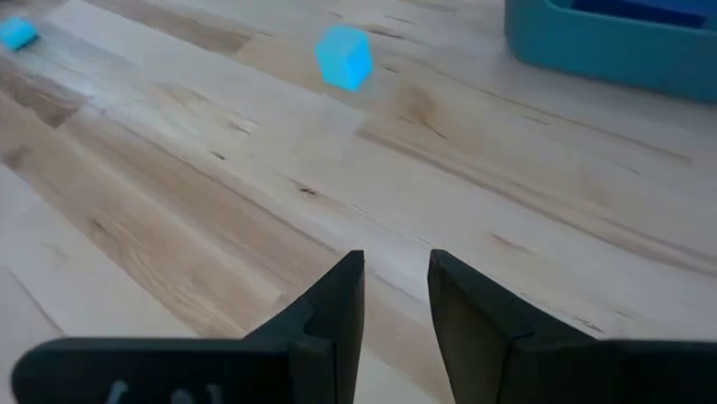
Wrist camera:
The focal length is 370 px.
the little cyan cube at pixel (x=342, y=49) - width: 0.040 m.
